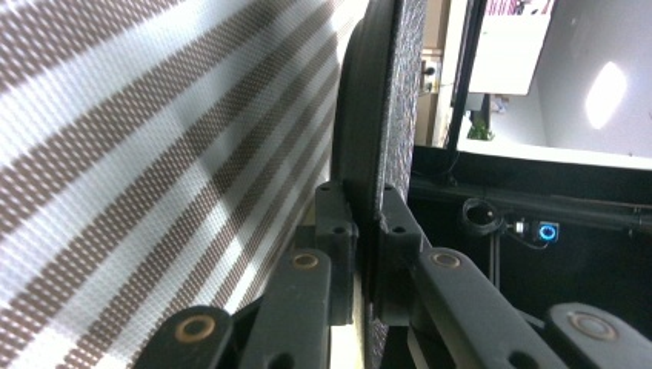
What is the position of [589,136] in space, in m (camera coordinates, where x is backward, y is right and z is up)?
(-3.355, 2.673, 0.496)

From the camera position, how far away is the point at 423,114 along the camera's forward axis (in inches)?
72.68

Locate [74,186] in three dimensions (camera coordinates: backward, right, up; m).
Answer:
(-0.081, -0.061, 0.000)

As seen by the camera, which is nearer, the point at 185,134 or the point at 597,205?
the point at 185,134

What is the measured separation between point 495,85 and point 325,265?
2163mm

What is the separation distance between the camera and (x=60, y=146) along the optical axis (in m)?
0.076

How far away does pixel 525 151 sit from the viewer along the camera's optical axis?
159.3 cm

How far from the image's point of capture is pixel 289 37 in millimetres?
173

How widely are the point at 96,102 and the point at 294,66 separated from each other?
11.8 cm

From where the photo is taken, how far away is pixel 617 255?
127.2 centimetres

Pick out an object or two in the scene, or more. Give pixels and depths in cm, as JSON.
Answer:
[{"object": "plate", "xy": [385, 100], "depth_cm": 8.6}, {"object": "placemat", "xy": [154, 154], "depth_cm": 10.2}]

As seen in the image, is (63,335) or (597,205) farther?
(597,205)

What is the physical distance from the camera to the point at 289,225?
0.213m

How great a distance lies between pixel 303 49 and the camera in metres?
0.190

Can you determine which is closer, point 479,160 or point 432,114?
point 479,160

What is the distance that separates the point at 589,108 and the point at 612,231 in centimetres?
277.0

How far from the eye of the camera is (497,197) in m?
1.397
